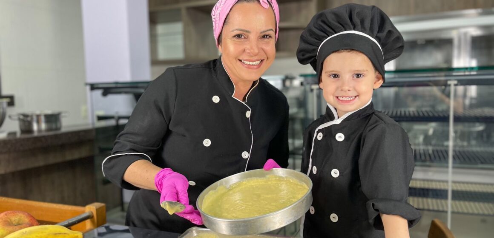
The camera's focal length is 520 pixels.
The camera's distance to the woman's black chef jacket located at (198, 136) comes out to 1.4 m.
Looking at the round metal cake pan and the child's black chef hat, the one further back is the child's black chef hat.
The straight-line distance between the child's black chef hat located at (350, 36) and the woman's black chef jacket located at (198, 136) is 0.5 m.
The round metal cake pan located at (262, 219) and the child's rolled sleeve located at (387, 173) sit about 0.3 m from each other.
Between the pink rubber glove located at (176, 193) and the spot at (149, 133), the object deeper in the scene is the spot at (149, 133).
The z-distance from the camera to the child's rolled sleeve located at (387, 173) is 1.1 m.
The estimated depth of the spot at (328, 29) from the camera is 1.2 m.
